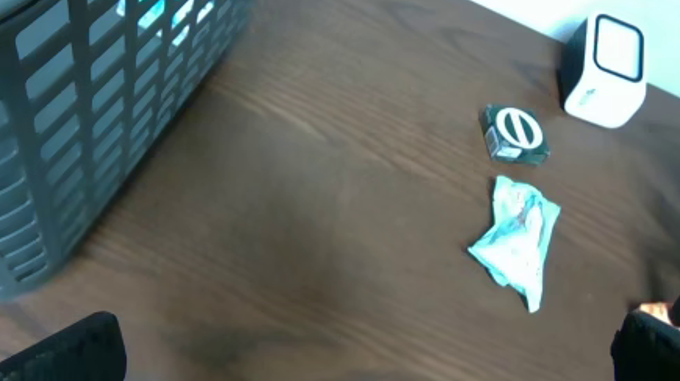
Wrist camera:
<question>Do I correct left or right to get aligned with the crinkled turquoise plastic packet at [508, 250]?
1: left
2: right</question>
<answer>2</answer>
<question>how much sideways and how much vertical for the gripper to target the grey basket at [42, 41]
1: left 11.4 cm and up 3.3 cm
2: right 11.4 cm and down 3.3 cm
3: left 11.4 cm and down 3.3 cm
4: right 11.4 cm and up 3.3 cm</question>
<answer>1</answer>
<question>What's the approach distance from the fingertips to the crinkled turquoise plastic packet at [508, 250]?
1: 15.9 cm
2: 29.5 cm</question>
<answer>2</answer>
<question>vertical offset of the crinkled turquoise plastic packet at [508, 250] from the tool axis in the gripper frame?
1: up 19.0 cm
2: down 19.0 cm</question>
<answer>2</answer>
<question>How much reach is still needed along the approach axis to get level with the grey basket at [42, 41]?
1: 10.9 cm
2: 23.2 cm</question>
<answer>1</answer>
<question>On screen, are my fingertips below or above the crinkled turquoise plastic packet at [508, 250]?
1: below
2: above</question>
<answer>1</answer>
